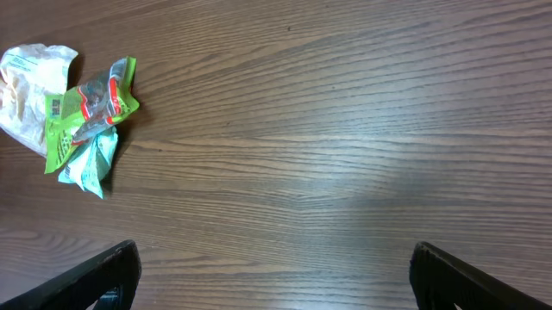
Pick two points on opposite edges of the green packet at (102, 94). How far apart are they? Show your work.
Actual size ≈ 18.4 cm
Edges: (45, 137), (134, 71)
Apparent size = √((134 − 45)² + (137 − 71)²) = 111 px
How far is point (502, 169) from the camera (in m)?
0.276
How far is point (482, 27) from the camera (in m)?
0.284
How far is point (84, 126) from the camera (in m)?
0.387
